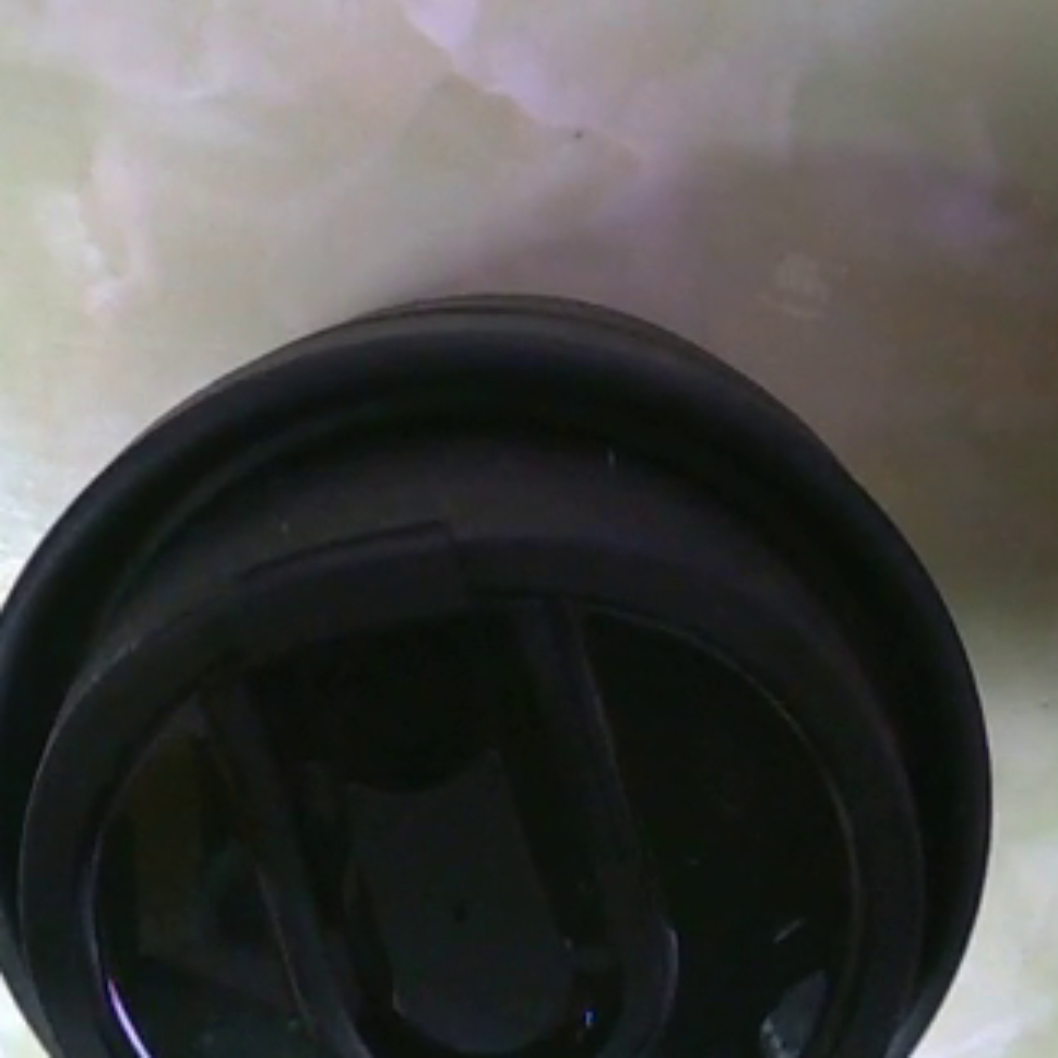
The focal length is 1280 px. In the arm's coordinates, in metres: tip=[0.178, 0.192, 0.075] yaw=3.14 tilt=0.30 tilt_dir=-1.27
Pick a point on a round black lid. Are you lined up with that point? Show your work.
Round black lid: at (473, 774)
Spot straight below the gripper: (536, 962)
Gap right in the picture ≈ -0.005 m
Gap up in the picture ≈ 0.016 m
Picture right, in the arm's axes = (cos(yaw), sin(yaw)) = (cos(3.14), sin(3.14)) = (-1.000, 0.002)
Picture up, in the arm's axes = (-sin(yaw), cos(yaw)) = (-0.002, -1.000)
Move = gap right * picture right + gap up * picture up = -0.005 * (-1.000, 0.002) + 0.016 * (-0.002, -1.000) = (0.005, -0.016) m
Target = tip + move = (0.178, 0.192) + (0.005, -0.016) = (0.183, 0.176) m
Distance to move = sqrt(0.005^2 + (-0.016)^2) = 0.017 m
Lined up (within 0.02 m)? 0.017 < 0.02, so yes
